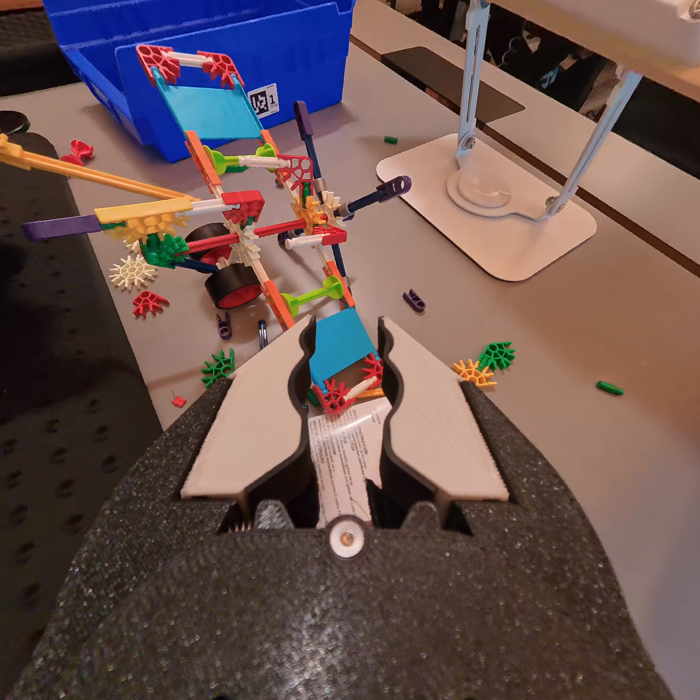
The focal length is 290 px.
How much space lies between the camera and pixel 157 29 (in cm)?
39.2

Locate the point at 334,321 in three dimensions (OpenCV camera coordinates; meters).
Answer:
(-0.012, -0.021, 0.215)

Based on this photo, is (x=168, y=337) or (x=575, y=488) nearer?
(x=575, y=488)

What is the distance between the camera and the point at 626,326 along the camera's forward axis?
10.61 inches

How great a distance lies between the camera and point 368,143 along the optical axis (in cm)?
38.8

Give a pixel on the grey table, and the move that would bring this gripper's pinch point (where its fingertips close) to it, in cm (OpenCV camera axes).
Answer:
(531, 373), offset (14.9, 3.5, 9.0)

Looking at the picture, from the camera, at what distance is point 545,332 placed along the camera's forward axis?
0.860ft

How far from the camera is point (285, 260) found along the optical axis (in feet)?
0.942

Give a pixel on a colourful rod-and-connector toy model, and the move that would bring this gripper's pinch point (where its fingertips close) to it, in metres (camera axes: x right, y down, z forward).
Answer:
[242, 234], offset (-0.069, -0.058, 0.035)

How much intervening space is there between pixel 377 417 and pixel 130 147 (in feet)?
1.436

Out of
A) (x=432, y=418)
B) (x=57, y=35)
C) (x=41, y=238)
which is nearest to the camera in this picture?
(x=432, y=418)

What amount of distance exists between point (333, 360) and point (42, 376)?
198 millimetres

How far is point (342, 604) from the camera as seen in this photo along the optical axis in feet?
0.143

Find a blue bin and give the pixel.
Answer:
(212,45)

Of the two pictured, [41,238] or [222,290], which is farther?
[222,290]

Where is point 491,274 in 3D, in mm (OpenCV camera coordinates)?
(139, -74, 288)

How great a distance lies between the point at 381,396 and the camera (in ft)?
0.732

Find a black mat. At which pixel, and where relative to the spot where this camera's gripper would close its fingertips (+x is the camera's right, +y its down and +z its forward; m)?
(57, 341), offset (-0.213, 0.008, 0.061)

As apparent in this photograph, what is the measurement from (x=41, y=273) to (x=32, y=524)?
0.636 ft

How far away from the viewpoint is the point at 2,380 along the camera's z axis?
0.197 meters

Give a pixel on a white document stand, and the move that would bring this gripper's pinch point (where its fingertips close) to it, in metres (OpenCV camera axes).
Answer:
(492,212), offset (0.157, -0.137, 0.171)

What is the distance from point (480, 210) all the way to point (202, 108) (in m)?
0.273
